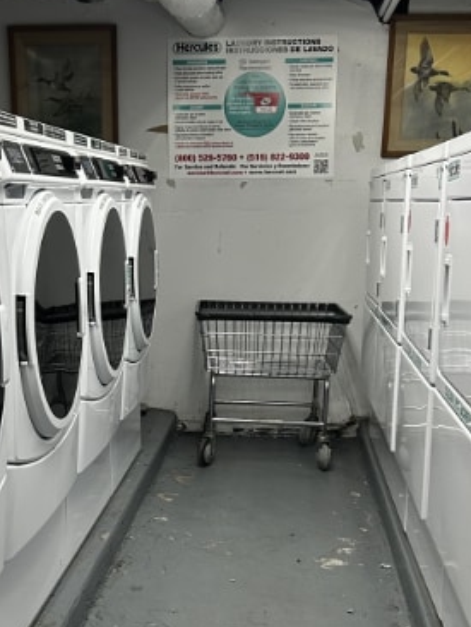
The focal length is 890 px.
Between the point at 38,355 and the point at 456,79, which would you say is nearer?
the point at 38,355

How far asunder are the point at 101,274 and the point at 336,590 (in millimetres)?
1424

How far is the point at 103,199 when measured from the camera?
3301mm

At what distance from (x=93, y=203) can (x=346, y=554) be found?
166 cm

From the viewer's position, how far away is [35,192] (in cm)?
250

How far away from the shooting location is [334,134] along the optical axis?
5179mm

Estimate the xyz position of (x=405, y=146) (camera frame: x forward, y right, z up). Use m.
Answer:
(5.13, 0.92, 0.89)

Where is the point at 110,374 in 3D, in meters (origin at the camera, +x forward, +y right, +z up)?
(3.30, -0.46, -0.23)

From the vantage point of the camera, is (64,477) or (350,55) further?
(350,55)

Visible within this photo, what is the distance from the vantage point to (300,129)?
5183 millimetres

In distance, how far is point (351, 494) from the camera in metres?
4.22

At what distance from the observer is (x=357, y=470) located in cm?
460

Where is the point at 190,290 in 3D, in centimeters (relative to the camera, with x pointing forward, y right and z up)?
(527, -26, 13)

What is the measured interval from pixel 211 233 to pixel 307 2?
1.31 m

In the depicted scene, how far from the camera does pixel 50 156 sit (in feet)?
8.96

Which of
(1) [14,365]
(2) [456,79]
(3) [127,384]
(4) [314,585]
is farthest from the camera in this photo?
(2) [456,79]

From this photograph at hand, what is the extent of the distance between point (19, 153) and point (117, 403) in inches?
55.0

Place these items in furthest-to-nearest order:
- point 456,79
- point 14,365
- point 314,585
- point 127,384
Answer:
point 456,79, point 127,384, point 314,585, point 14,365

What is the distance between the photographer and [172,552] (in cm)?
342

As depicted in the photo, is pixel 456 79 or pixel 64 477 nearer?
pixel 64 477

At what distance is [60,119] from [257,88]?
1.11 meters

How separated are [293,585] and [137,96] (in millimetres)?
3056

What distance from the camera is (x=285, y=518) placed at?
12.7 feet
